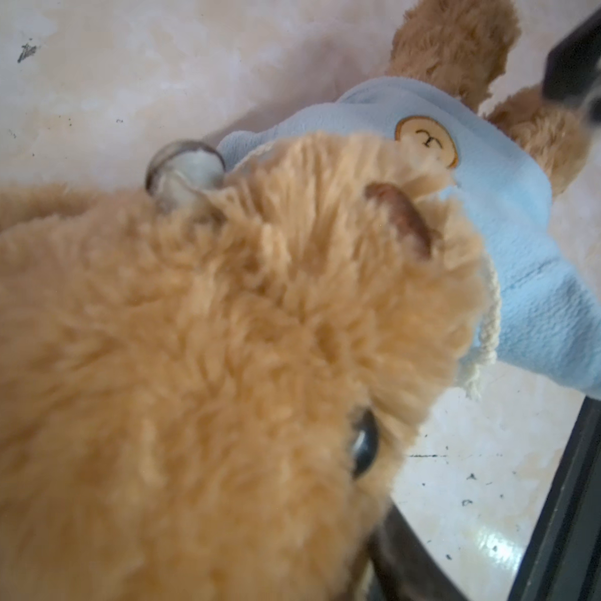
[request] The teddy bear at (305, 264) within 6 inches of the fingers' ends?
[reply] yes
[request] which way to nudge the arm for the light-blue fleece shirt at (563, 341), left or right
[reply] right
[request] To point directly at the light-blue fleece shirt at (563, 341), which way does the arm need to shift in the wrist camera view, upward or downward?
[reply] up
